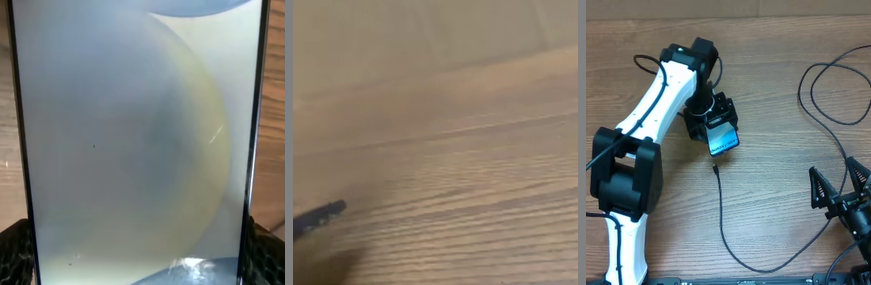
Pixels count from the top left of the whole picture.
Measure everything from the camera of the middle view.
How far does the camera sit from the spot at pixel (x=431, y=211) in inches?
17.6
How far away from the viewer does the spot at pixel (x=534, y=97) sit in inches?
21.5
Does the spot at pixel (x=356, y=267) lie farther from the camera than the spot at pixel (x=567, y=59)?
No
